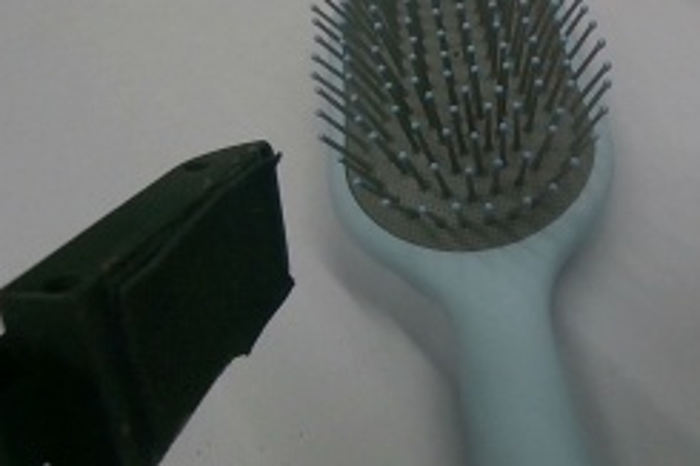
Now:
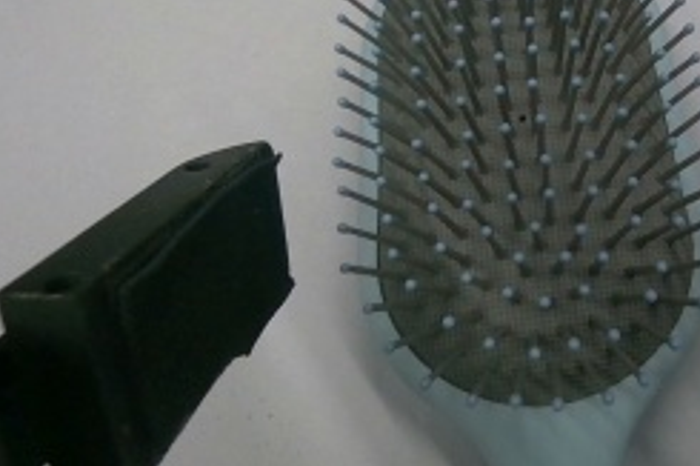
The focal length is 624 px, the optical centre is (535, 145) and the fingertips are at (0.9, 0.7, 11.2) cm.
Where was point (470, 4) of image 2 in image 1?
[415, 0]
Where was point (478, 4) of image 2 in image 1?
[422, 0]
